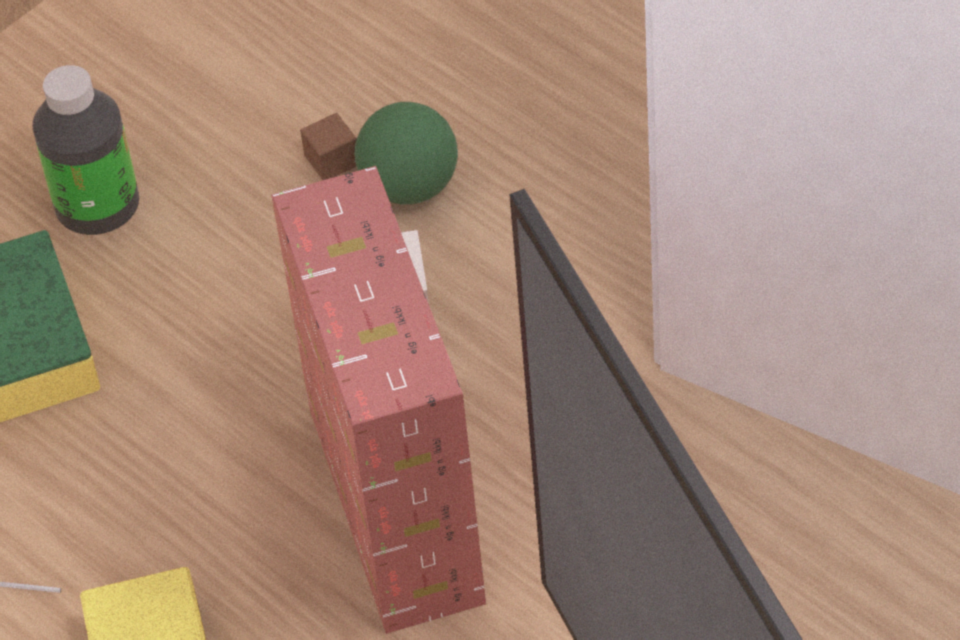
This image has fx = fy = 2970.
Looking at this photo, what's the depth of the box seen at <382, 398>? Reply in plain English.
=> Estimated at 1.58 meters.
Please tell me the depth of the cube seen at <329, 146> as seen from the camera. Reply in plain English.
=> 1.94 meters or so.
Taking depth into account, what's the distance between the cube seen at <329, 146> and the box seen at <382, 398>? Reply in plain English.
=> It's about 0.39 meters.
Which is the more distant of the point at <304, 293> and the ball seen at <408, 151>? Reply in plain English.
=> I think the ball seen at <408, 151>.
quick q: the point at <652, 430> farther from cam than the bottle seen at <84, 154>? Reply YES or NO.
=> NO
